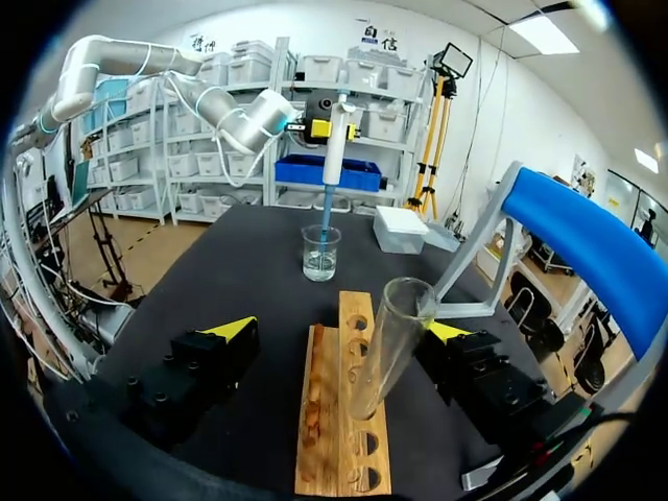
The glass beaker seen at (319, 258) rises 80 mm from the tabletop.
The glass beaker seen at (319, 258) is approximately 53 mm in width.
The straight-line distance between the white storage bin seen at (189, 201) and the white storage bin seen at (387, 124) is 2013 mm.
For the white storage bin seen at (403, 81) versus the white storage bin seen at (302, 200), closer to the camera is the white storage bin seen at (403, 81).
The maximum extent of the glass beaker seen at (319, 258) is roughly 94 mm.
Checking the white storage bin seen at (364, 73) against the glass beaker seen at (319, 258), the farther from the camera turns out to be the white storage bin.
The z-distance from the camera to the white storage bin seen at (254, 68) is 1274 mm.
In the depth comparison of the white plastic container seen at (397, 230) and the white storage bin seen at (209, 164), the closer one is the white plastic container.
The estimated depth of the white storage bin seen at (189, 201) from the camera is 1877 mm.
